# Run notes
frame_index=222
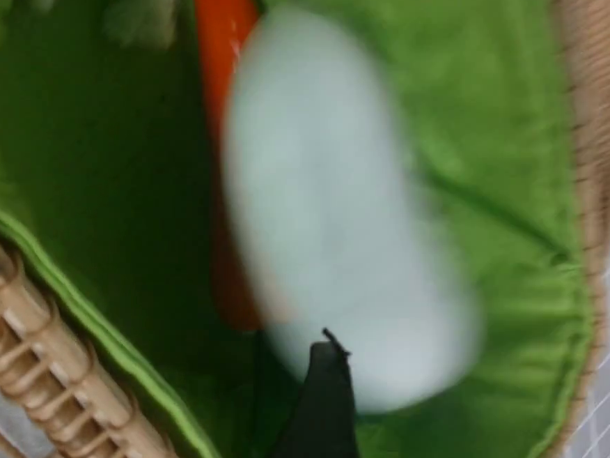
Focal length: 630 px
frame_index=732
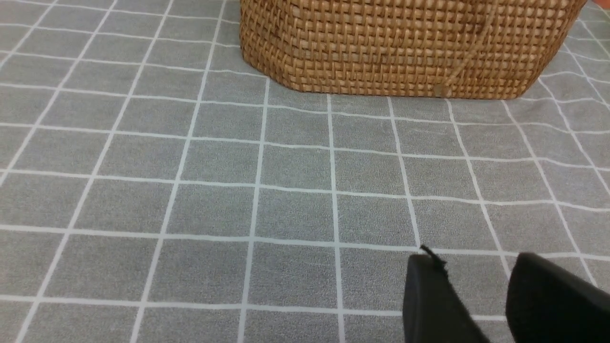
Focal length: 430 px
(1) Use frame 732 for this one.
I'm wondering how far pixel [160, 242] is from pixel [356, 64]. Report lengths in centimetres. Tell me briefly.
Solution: About 18.2 centimetres apart.
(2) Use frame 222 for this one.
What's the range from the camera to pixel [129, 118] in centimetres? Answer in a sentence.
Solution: That's 21.1 centimetres.
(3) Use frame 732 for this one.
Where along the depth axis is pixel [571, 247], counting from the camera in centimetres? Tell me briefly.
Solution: Estimated at 25.2 centimetres.
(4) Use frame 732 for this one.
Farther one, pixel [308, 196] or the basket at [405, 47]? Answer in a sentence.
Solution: My answer is the basket at [405, 47].
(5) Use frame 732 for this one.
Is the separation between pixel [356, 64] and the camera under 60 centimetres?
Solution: yes
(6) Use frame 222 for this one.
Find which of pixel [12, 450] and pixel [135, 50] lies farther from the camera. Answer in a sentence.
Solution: My answer is pixel [12, 450].
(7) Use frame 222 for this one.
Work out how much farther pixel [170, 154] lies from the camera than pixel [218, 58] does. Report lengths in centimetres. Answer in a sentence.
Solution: Pixel [170, 154] is farther by 3.8 centimetres.
